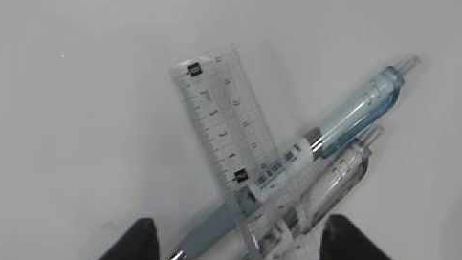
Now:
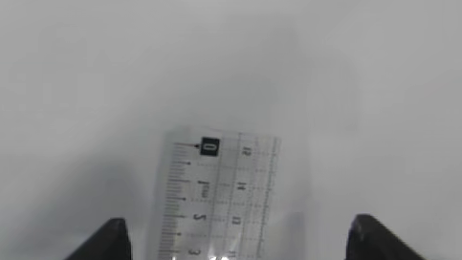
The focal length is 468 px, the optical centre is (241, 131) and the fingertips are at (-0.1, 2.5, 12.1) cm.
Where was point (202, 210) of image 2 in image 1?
[213, 107]
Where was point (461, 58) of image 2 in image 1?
out of view
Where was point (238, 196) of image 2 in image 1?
[229, 88]
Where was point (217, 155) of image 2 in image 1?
[202, 71]
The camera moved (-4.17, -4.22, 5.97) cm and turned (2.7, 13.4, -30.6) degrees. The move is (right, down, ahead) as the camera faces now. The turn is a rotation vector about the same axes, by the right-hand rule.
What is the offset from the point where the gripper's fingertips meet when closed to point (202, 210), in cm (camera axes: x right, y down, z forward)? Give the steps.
In image 1: (213, 107)
Lens distortion: small
Corrected for the turn = (213, 107) rotated by (-2.7, -13.4, 30.6) degrees = (116, 87)
Parallax in y = 87 - 210 = -123 px
Pixels from centre = 87 - 131 = -44 px
Depth = (focal length * move down - pixels from centre * move ahead) / parallax = (468 * (-4.22) - (-44) * 5.97) / (-123) = (-1974.96 - (-262.68)) / (-123) = -1712.28 / (-123) = 13.9 cm
Right of the camera = (x - centre x) * depth / focal length = (202 - 241) * 13.9 / 468 = -1.2 cm
Down from the camera = (y - centre y) * depth / focal length = (210 - 131) * 13.9 / 468 = 2.3 cm
From the fingertips = (right, down, depth) - fingertips = (-1.2, 2.3, 13.9) - (-0.1, 2.5, 12.1) = (-1.1, -0.2, 1.8) cm
Between the fingers? no
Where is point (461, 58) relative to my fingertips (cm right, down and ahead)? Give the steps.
In image 1: out of view, so can't triangulate
Depth by eye: about 15.4 cm
Right of the camera = (x - centre x) * depth / focal length = (461 - 241) * 15.4 / 468 = 7.2 cm
Down from the camera = (y - centre y) * depth / focal length = (58 - 131) * 15.4 / 468 = -2.4 cm
From the fingertips = (right, down, depth) - fingertips = (7.2, -2.4, 15.4) - (-0.1, 2.5, 12.1) = (7.3, -4.9, 3.3) cm
Between the fingers? no
